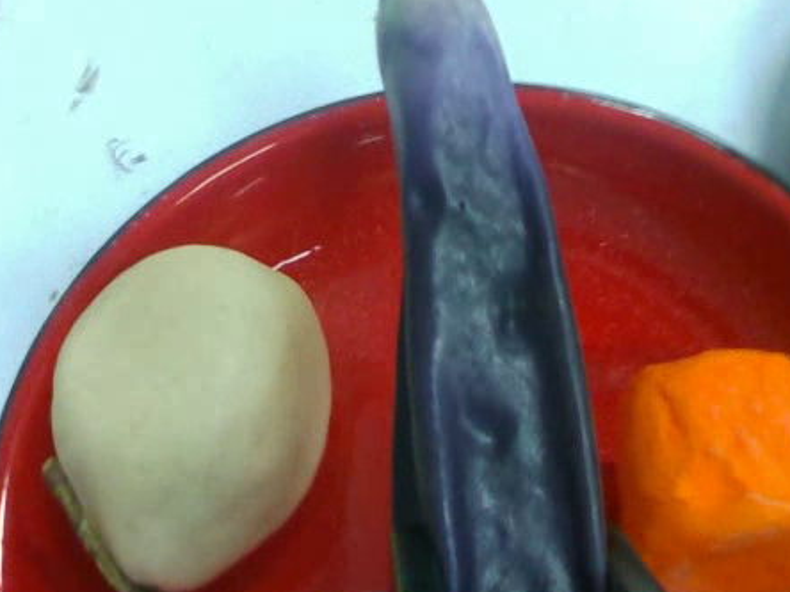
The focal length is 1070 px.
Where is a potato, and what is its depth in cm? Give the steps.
Position in the image: (193, 395)
Edges: (60, 489), (323, 333)
Apparent span = √((323 - 60)² + (489 - 333)²) = 306 px
Real span ≈ 7.9 cm
Distance = focal length · real span / apparent span = 1070 · 7.9 / 306 = 27.6 cm
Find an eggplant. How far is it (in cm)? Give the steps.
Position in the image: (493, 408)
Edges: (399, 362), (578, 350)
Apparent span = √((578 - 399)² + (362 - 350)²) = 179 px
Real span ≈ 3.0 cm
Distance = focal length · real span / apparent span = 1070 · 3.0 / 179 = 17.9 cm
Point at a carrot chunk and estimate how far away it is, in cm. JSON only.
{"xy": [753, 507], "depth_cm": 22.7}
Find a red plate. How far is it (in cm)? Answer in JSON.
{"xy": [694, 253], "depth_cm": 30.2}
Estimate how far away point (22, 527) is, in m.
0.286
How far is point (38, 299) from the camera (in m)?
0.354
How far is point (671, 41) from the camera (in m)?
0.349
